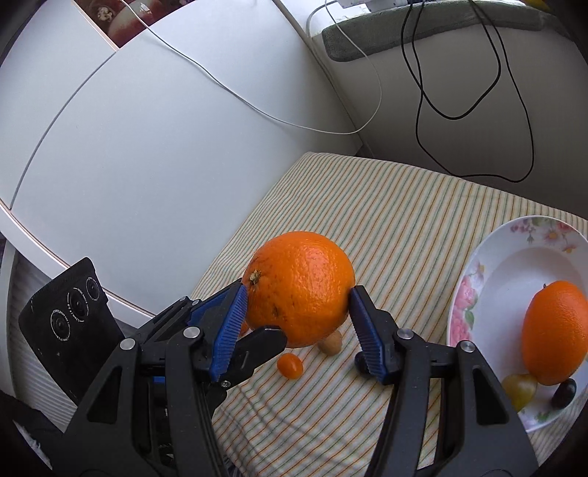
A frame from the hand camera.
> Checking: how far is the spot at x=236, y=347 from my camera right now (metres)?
The depth is 0.091m.
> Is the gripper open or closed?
The gripper is closed around an orange, with its fingers held apart by the fruit.
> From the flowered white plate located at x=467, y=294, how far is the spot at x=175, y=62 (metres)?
approx 0.461m
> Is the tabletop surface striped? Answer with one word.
Yes
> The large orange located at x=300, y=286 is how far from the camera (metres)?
It's about 0.099m away.
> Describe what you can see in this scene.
A black gripper with blue parts holds an orange over a striped surface with a few small round items on it. To the right is a white plate with a floral rim, holding another orange and some small green and dark items. Large white surfaces and loose black and white cables are in the background.
